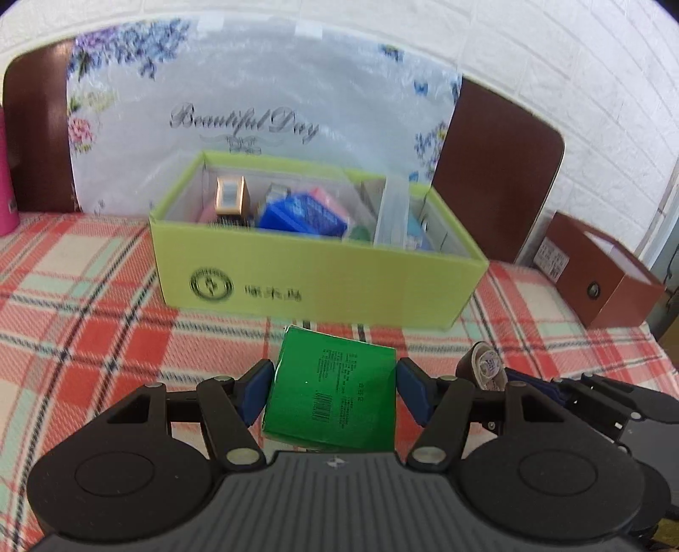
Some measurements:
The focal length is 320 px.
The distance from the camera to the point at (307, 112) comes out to 12 inches.
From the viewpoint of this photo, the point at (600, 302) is 14 inches away.
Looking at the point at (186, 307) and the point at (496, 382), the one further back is the point at (186, 307).
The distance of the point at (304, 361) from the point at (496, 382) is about 5 inches.
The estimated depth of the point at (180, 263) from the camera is 9 inches.
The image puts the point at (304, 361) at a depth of 6 inches.
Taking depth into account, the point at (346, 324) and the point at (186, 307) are 6 inches apart.
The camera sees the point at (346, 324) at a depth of 11 inches.
